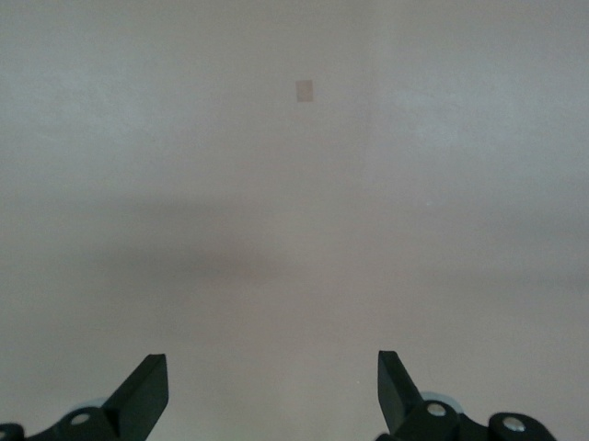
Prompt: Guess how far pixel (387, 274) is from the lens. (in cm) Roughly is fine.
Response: Looks like 55 cm.

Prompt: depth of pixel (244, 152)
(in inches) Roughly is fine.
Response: 20 in.

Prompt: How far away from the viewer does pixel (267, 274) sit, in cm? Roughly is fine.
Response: 56 cm.

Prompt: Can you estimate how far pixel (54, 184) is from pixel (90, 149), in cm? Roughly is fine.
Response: The distance is about 8 cm.

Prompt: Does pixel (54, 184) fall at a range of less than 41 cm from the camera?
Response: No

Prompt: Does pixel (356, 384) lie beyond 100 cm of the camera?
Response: No

